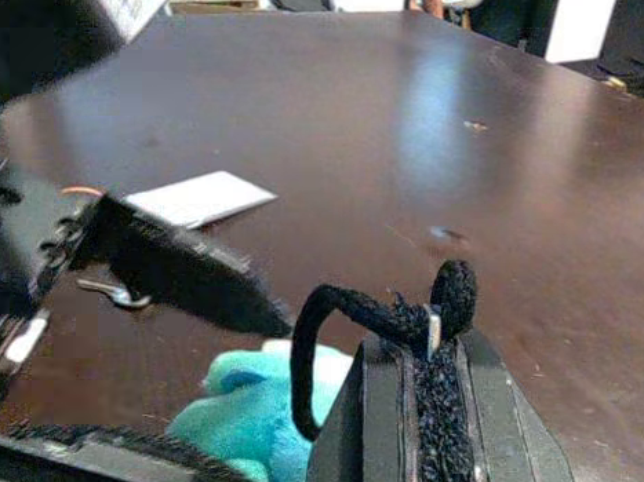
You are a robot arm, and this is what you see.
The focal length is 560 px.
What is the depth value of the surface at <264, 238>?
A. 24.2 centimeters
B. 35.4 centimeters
B

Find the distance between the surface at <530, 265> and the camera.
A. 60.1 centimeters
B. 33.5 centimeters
B

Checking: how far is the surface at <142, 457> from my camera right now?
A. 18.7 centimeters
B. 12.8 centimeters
B

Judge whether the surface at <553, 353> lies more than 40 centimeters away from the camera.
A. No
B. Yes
A

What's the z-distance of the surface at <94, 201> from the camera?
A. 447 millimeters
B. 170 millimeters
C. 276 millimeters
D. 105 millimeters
B

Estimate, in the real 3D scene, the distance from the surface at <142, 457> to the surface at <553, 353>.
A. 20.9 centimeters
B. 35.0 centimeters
A

